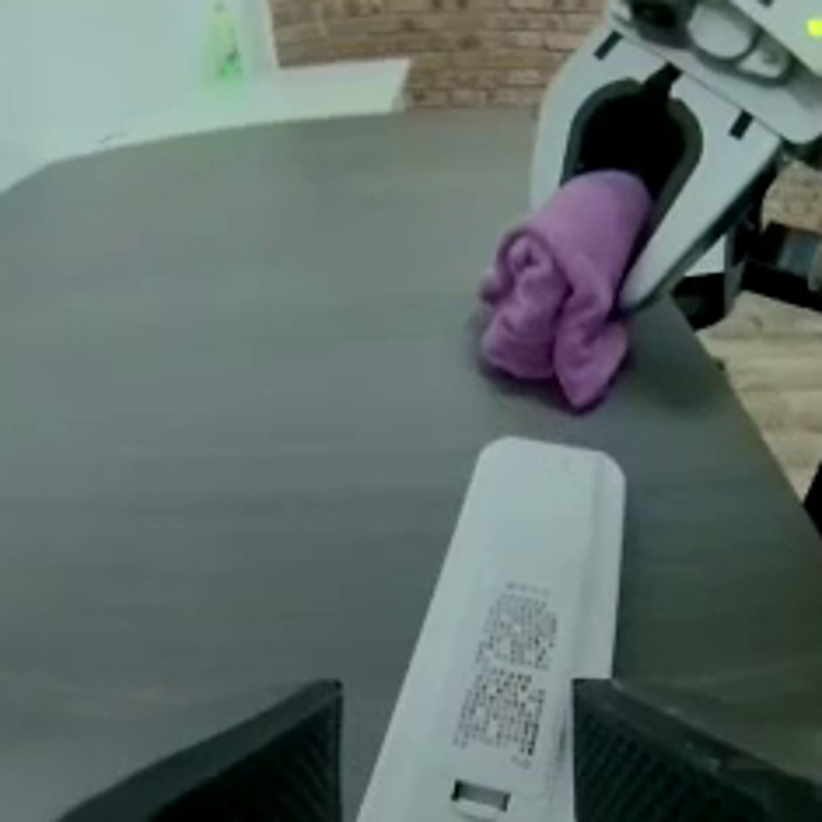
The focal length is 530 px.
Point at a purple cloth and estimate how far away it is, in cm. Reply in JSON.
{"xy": [561, 264], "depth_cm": 19.2}
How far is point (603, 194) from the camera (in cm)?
20.1
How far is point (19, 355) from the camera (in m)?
0.270
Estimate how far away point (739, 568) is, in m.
0.161
